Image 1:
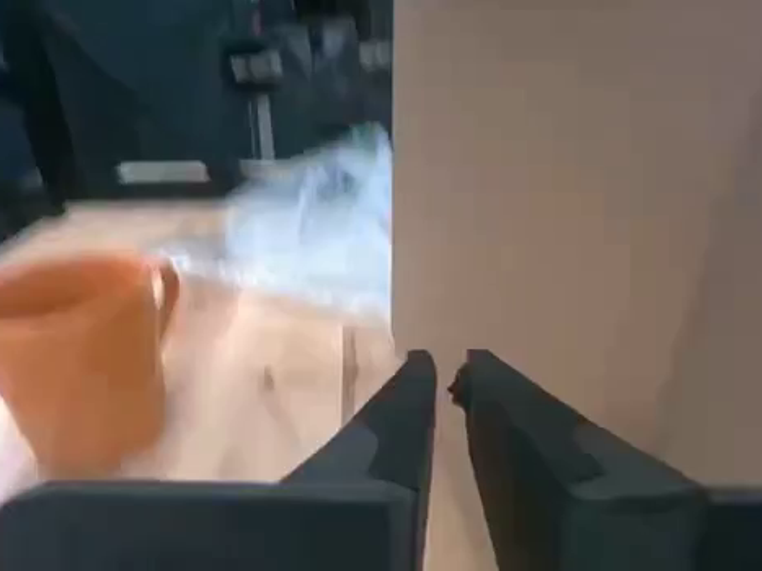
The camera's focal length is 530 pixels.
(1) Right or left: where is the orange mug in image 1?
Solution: left
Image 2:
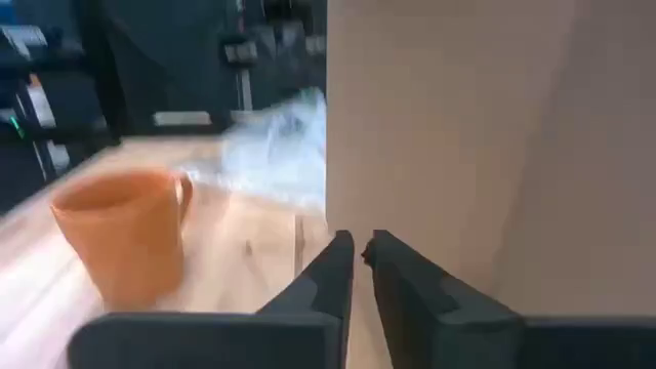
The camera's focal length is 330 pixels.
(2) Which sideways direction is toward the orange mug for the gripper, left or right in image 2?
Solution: left
